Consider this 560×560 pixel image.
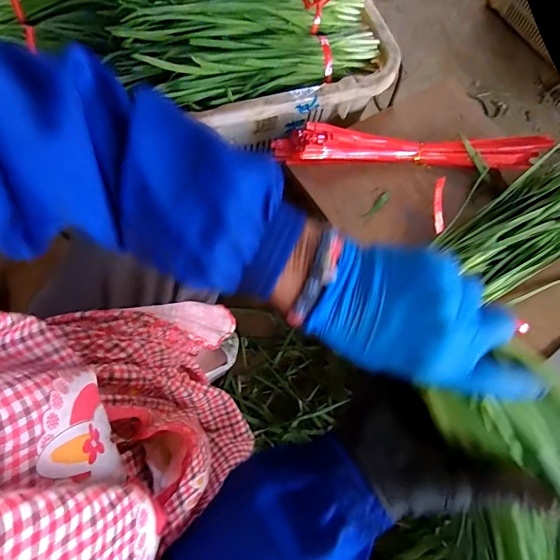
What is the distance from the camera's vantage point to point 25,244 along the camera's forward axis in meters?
0.230

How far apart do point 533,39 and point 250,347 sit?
1.186 meters

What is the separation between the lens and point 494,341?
0.248 meters

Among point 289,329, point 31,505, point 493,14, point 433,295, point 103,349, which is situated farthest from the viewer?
point 493,14

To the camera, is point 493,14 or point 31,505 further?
point 493,14

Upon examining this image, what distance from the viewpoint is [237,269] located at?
0.789 feet

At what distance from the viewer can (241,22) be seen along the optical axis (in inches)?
24.71

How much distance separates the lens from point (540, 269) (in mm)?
622

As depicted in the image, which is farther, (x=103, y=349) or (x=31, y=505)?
(x=103, y=349)

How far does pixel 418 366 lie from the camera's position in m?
0.244

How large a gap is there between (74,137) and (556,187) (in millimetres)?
691

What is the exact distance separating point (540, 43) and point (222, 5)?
1.045 m

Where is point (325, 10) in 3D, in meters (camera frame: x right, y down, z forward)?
(0.073, -0.441, 0.683)

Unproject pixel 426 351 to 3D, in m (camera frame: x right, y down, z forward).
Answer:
(0.084, 0.041, 0.239)

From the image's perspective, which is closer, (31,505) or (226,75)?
(31,505)

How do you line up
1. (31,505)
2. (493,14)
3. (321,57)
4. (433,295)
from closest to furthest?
(31,505) < (433,295) < (321,57) < (493,14)

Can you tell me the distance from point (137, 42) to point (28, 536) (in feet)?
1.996

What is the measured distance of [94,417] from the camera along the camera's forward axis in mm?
276

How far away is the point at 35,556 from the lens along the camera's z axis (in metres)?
0.160

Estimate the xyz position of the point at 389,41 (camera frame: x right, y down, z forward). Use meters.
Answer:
(0.178, -0.389, 0.685)

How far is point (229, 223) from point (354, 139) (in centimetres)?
47.7

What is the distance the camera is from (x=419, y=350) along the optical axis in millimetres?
241

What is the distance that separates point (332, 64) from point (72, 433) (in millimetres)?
648
